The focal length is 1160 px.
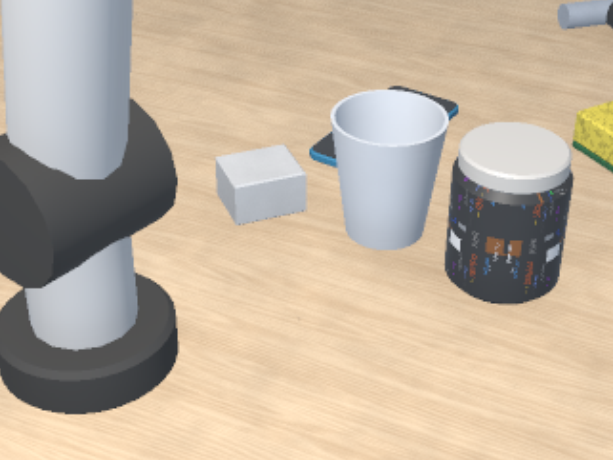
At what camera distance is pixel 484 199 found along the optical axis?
767 millimetres

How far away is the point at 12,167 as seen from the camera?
633 mm

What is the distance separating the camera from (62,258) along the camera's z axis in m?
0.651

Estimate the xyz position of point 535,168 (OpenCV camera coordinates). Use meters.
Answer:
(0.151, -0.040, 0.760)

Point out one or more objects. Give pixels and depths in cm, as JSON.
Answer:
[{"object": "block", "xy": [260, 184], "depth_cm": 88.2}, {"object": "jar", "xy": [508, 212], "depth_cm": 76.5}]

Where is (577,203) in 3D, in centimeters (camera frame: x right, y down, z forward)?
(21.8, -2.2, 92.4)

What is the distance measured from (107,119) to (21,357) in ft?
0.566

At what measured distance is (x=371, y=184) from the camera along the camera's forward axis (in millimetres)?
830

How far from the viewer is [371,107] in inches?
34.51

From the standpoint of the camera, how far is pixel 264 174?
889mm

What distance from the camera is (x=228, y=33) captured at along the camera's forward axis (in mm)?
1188

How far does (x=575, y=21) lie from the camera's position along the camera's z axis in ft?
3.896
